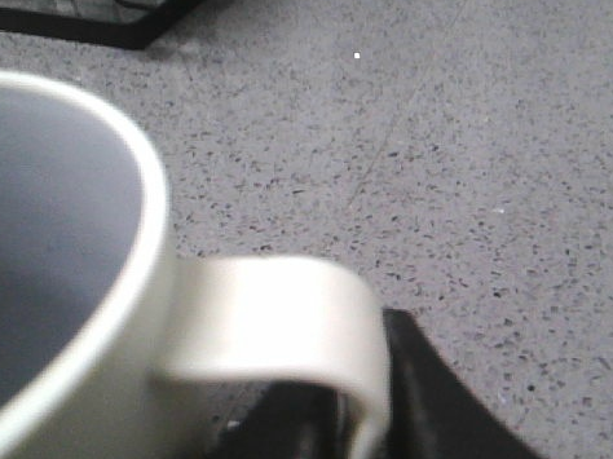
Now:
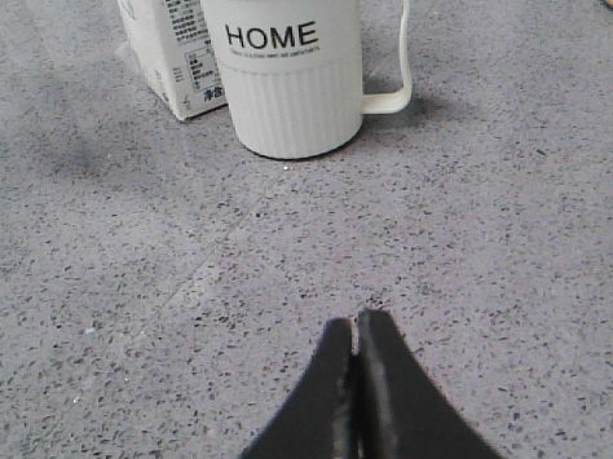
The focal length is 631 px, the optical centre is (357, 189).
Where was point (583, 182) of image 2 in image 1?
out of view
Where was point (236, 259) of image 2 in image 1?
out of view
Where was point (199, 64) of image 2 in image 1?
out of view
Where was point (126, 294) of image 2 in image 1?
out of view
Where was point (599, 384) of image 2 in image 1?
out of view
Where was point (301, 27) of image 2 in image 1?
out of view
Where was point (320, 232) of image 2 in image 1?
out of view
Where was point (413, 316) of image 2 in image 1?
out of view
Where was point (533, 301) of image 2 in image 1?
out of view
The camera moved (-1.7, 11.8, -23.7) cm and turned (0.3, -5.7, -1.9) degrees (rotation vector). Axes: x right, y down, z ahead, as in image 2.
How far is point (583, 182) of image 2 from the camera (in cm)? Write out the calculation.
In image 1: out of view, so can't triangulate
Depth ~ 30.8 cm
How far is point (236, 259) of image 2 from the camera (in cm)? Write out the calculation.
In image 1: out of view, so can't triangulate
Depth ~ 28.5 cm
